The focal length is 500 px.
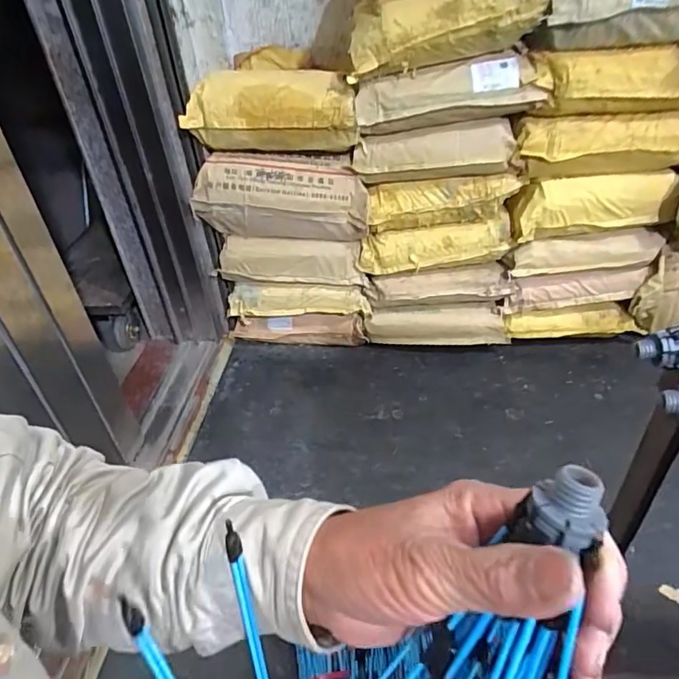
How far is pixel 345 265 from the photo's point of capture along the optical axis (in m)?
1.391

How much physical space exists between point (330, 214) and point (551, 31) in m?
0.631

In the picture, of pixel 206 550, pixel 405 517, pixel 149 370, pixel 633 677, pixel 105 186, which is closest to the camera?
pixel 405 517

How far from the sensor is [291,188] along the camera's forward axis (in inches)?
50.25

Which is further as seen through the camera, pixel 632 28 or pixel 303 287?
pixel 303 287

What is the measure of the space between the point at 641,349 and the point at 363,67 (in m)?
1.011

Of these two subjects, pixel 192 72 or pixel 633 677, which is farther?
pixel 192 72

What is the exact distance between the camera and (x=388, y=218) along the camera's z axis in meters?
1.307

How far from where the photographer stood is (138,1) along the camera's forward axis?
40.17 inches

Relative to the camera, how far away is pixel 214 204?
130.5 cm

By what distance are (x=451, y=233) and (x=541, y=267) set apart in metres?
0.256

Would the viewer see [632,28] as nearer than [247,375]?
Yes

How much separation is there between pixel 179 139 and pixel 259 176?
8.32 inches

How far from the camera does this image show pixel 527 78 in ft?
3.719

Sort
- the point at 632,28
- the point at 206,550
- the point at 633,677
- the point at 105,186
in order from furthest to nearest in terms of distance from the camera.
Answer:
the point at 105,186
the point at 632,28
the point at 633,677
the point at 206,550

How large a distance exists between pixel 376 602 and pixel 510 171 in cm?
122.9

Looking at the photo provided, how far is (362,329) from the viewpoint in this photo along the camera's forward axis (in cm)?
150.8

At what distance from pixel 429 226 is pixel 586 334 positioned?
1.850 ft

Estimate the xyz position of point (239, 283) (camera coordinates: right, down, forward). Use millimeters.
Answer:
(-286, -161, 1429)

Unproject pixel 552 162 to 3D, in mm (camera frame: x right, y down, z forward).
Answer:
(516, -428, 1204)

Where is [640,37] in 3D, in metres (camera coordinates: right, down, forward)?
(0.640, -0.642, 1.053)

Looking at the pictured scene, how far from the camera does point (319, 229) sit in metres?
1.334

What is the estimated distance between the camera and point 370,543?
199mm
